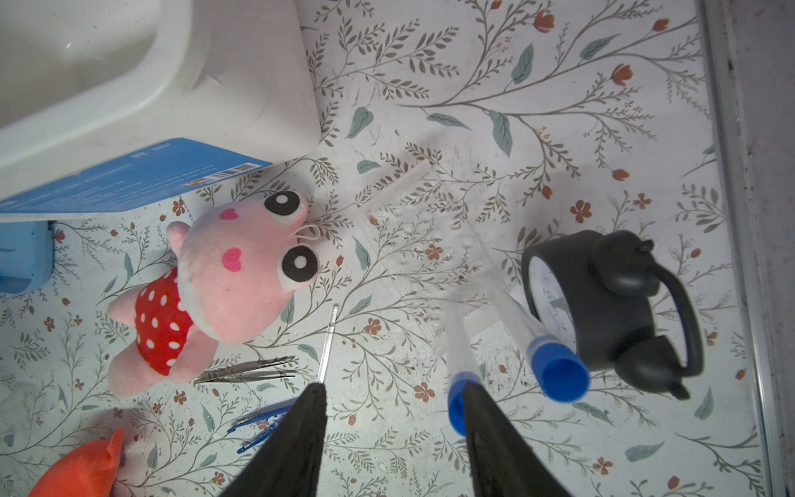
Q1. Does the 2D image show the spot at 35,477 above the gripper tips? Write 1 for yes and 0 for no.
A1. 0.

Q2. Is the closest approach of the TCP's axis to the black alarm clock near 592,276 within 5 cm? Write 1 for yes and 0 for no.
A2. 0

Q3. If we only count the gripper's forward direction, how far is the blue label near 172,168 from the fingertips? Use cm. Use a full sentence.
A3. To be level with the blue label near 172,168, the gripper must still advance 14.9 cm.

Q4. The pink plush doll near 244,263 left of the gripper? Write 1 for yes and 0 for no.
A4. 1

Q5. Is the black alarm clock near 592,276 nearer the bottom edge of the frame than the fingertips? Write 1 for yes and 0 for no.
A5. 0.

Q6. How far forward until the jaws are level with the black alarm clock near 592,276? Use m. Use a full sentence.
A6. The approach depth from the fingertips to the black alarm clock near 592,276 is about 0.074 m.

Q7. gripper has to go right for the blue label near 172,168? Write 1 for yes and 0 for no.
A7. 0

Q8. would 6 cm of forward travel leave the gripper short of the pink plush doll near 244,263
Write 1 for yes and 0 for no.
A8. 1

